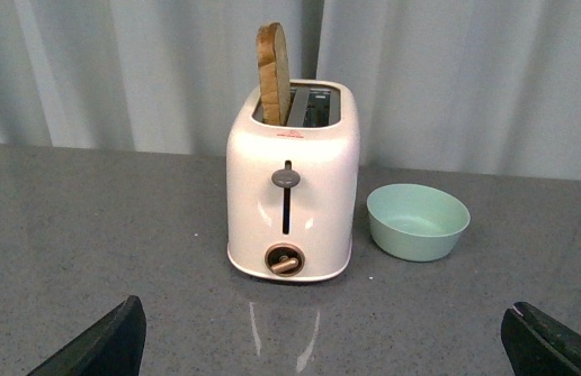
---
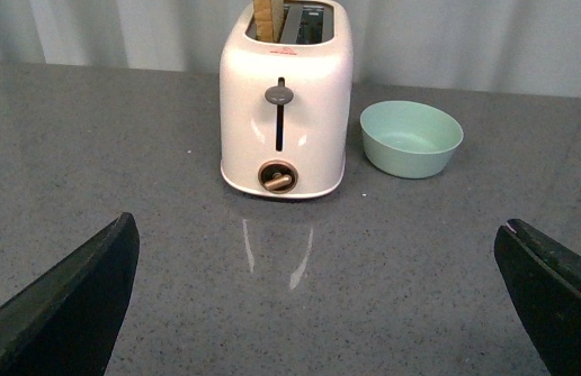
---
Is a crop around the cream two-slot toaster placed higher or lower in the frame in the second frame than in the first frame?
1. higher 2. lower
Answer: 1.
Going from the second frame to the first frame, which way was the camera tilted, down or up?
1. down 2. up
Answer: 2.
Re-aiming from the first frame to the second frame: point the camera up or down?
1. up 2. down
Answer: 2.
